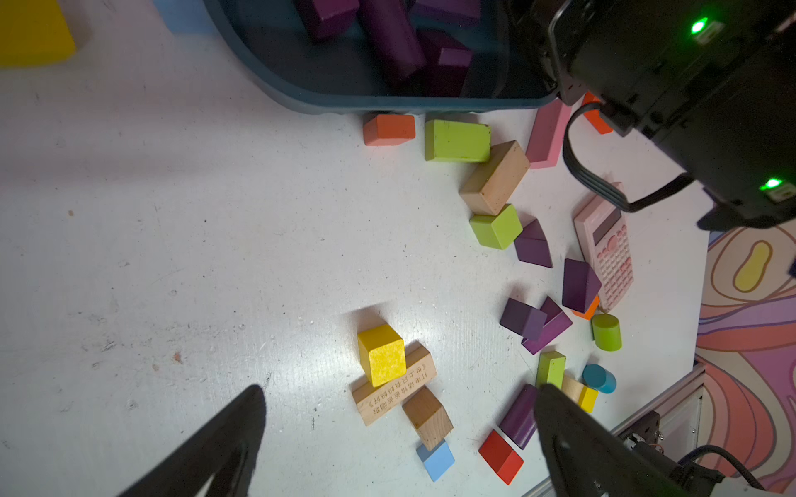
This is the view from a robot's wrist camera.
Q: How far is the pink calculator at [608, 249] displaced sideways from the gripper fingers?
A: right: 0.263 metres
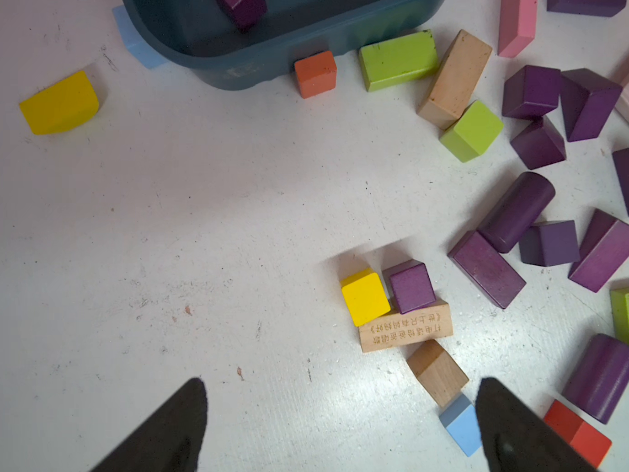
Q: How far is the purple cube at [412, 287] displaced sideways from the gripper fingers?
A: right: 0.053 metres
